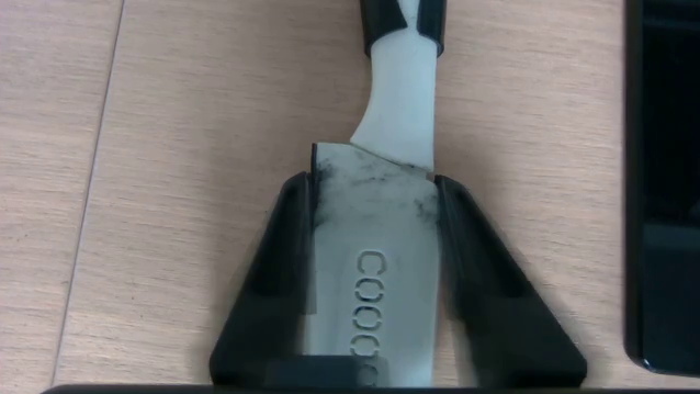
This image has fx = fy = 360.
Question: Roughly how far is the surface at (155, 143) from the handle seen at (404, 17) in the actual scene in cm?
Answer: 11.1 cm

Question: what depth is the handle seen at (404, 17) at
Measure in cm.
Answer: 13.7 cm

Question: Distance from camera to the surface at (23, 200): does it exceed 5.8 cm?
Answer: Yes

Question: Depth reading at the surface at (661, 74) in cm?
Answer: 15.5 cm

